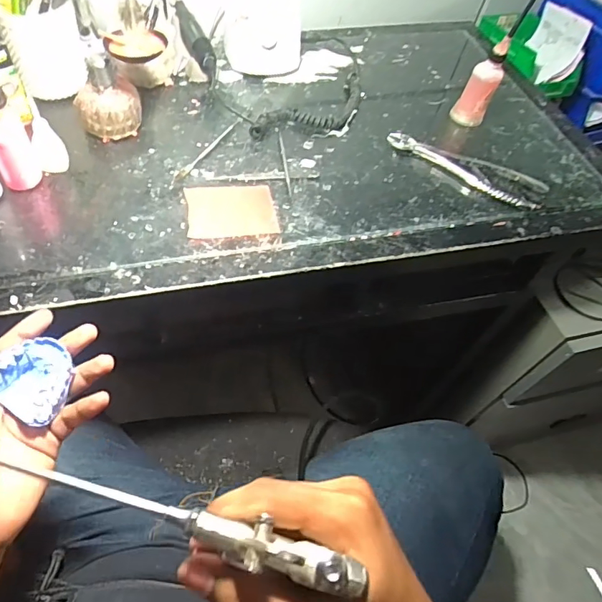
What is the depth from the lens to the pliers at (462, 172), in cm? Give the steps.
Opposite edges: (388, 134), (535, 209)
Physical size parallel to the image plane ≈ 20.7 cm
Size in the image = √((535 − 388)² + (209 − 134)²) = 165 px
Focal length ≈ 470 px
Depth = focal length × physical size / size in the image = 470 × 20.7 / 165 = 59.0 cm
